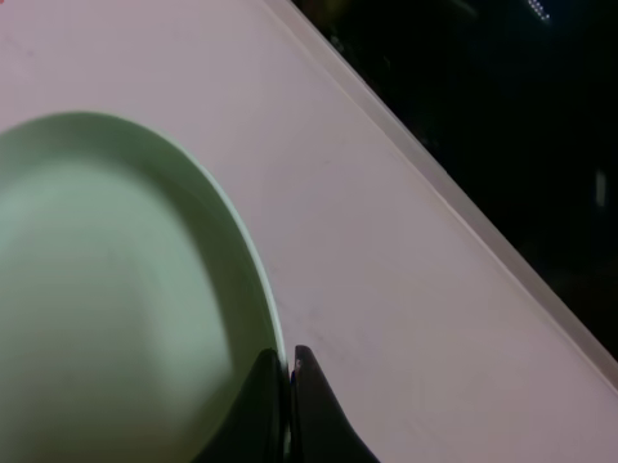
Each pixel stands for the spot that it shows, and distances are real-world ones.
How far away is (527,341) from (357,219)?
0.256m

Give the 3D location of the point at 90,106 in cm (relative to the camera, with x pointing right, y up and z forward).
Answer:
(-24.9, 14.4, 45.7)

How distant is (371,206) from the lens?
18.80 inches

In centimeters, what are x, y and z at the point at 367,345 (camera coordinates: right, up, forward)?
(7.1, -13.9, 51.8)

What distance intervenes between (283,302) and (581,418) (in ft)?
1.313

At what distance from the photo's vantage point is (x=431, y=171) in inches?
18.59

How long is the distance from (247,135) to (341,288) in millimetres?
208

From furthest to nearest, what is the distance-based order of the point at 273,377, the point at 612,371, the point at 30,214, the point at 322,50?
the point at 612,371, the point at 322,50, the point at 30,214, the point at 273,377

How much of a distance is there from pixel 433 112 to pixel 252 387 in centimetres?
45.9

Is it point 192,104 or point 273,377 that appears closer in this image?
point 273,377

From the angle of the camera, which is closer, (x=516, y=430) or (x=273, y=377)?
(x=273, y=377)

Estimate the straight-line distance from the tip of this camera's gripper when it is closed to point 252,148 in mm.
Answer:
393

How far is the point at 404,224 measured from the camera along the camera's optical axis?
48.3 cm

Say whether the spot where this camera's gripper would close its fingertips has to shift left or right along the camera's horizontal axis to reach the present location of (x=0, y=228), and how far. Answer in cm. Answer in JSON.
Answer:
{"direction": "left", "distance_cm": 10.2}

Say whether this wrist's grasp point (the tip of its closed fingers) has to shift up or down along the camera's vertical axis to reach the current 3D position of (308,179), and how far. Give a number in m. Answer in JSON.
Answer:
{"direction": "up", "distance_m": 0.093}

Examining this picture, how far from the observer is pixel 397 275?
19.54 inches

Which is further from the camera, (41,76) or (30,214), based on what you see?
(41,76)

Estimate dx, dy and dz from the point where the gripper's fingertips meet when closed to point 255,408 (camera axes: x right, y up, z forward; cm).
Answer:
(-0.1, 0.6, -2.8)

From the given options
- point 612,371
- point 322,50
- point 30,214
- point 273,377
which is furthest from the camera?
point 612,371

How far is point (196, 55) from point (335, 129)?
0.169 metres

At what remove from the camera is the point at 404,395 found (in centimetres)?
53.4

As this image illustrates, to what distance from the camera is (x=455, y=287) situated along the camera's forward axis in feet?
1.643

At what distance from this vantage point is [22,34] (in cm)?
43.9

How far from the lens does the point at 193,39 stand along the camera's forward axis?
43.5cm

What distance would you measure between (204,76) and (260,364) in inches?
16.71

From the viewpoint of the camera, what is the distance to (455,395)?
1.749 ft

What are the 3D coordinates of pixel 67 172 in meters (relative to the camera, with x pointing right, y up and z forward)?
(-0.083, 0.020, 0.138)
